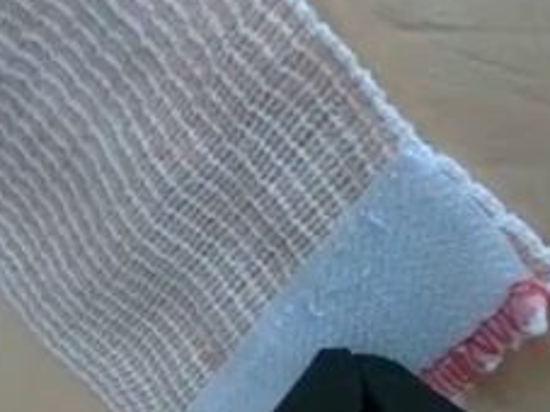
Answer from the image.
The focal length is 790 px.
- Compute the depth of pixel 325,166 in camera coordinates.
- approx. 0.092 m
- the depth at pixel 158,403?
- approx. 0.113 m
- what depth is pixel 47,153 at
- approx. 0.108 m
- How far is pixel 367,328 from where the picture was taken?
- approx. 0.096 m
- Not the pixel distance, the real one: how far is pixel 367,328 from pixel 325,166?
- approx. 0.021 m
